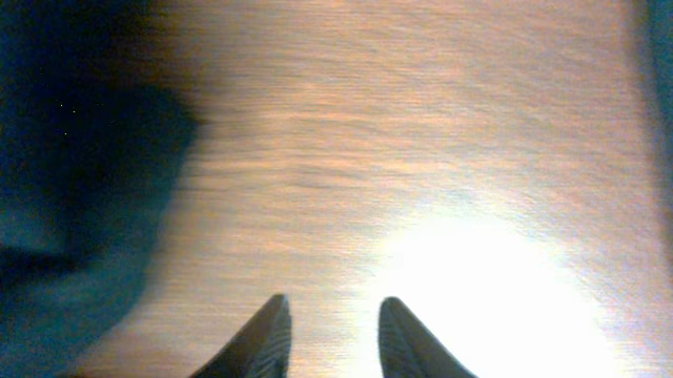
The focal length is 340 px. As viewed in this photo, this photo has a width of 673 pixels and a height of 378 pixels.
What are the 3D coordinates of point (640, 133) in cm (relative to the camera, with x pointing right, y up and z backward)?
(15.1, 2.6, -16.6)

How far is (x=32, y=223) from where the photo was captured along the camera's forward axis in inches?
6.60

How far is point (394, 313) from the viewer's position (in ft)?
0.261

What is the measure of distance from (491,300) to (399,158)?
9.1 centimetres

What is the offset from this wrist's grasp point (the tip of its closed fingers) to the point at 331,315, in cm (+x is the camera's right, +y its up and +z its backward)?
(-0.1, -3.3, -8.5)

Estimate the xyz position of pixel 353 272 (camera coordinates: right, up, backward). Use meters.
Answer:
(0.011, -0.044, -0.176)

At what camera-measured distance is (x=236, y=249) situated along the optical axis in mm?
174

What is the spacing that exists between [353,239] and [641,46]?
164mm

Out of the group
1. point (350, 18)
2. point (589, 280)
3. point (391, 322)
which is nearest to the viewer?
point (391, 322)

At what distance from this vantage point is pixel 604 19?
0.157 m

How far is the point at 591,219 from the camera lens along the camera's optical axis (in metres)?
0.172

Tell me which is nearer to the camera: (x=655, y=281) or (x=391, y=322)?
(x=391, y=322)

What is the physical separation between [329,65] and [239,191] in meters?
0.075

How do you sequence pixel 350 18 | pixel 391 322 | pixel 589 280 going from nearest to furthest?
pixel 391 322, pixel 350 18, pixel 589 280

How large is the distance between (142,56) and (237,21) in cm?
4.8

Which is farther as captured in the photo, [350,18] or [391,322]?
[350,18]

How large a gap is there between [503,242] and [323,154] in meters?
0.102

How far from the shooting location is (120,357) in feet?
0.601

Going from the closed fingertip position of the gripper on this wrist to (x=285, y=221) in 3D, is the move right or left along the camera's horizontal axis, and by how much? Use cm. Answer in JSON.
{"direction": "left", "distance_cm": 2.4}

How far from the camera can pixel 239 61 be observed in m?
0.159

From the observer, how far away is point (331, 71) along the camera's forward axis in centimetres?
16.0

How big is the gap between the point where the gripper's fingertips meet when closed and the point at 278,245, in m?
0.084

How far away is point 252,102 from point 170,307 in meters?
0.115

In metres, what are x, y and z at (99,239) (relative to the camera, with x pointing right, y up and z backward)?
(-0.120, -0.027, -0.173)

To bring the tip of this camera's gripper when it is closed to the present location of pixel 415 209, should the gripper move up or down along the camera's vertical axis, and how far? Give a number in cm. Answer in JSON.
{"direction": "up", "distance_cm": 2.4}

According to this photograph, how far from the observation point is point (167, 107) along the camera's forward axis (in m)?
0.163
